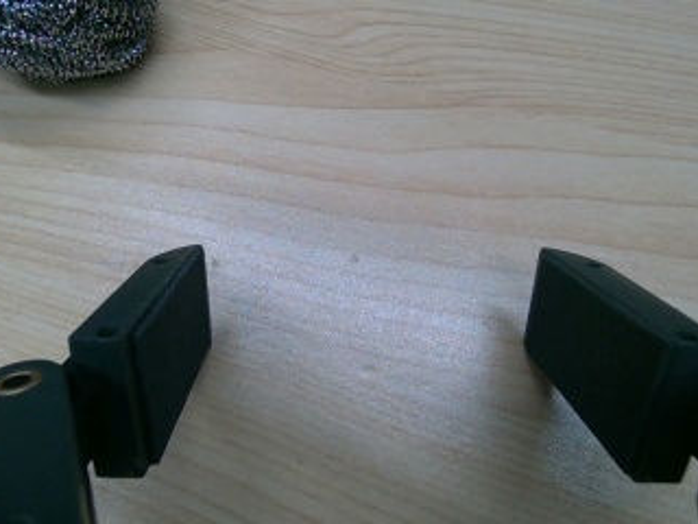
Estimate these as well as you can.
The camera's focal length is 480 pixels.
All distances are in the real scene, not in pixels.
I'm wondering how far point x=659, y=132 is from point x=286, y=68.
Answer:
4.4in
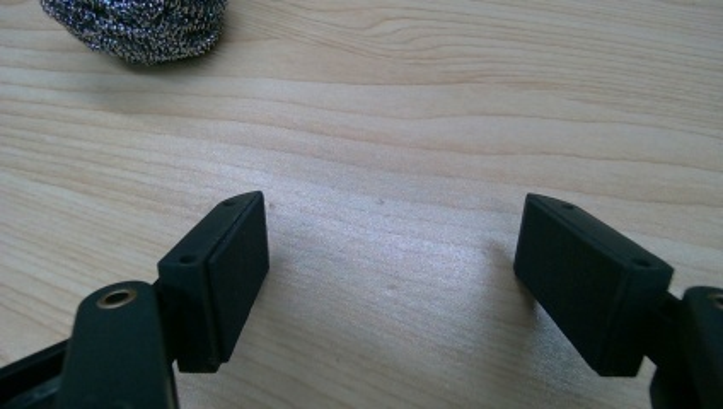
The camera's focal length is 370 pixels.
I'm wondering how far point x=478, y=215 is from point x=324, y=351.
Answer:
2.4in
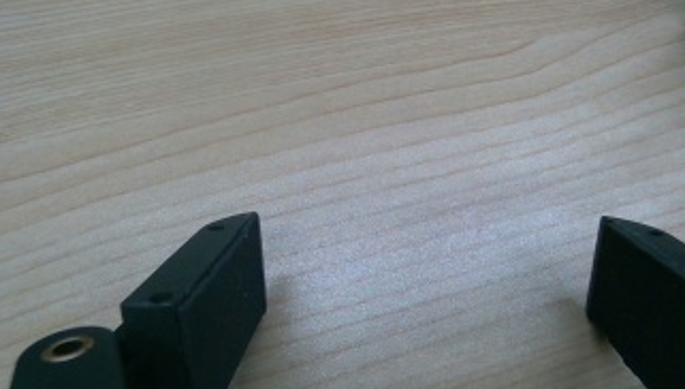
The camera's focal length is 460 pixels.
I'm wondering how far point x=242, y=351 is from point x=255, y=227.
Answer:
0.9in
